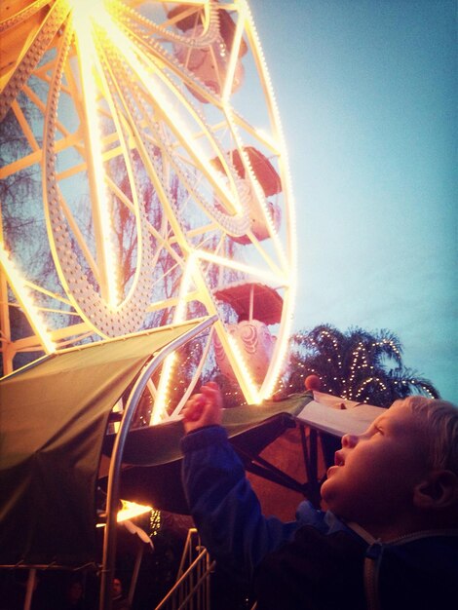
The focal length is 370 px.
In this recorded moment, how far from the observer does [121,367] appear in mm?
3145

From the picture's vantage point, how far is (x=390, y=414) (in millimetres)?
1428

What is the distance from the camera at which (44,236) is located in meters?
12.2

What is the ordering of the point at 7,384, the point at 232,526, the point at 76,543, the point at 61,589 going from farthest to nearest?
the point at 61,589 > the point at 7,384 > the point at 76,543 > the point at 232,526

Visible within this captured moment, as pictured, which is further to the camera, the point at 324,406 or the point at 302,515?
the point at 324,406

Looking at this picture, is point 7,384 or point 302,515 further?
point 7,384

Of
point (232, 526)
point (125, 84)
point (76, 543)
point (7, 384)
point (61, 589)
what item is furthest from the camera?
point (61, 589)

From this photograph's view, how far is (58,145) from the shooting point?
6.53 metres

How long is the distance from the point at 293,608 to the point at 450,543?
54 cm

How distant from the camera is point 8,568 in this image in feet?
7.66

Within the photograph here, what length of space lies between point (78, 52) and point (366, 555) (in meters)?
5.34

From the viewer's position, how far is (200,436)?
1.46 meters

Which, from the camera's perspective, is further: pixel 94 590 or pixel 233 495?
pixel 94 590

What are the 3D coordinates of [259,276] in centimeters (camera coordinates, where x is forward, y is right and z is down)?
(752, 63, -59)

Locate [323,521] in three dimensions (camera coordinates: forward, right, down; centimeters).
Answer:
(132, 34, 78)

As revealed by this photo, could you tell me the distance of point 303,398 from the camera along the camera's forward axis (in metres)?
3.93

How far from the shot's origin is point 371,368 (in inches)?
872

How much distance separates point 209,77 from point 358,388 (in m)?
17.2

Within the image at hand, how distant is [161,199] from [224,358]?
19.1 ft

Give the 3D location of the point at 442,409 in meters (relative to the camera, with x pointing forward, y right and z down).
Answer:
(1.37, 0.80, 0.39)

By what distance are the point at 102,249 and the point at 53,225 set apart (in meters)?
0.53

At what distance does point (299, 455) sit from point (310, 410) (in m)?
1.59

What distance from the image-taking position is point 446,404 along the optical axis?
1.40 m
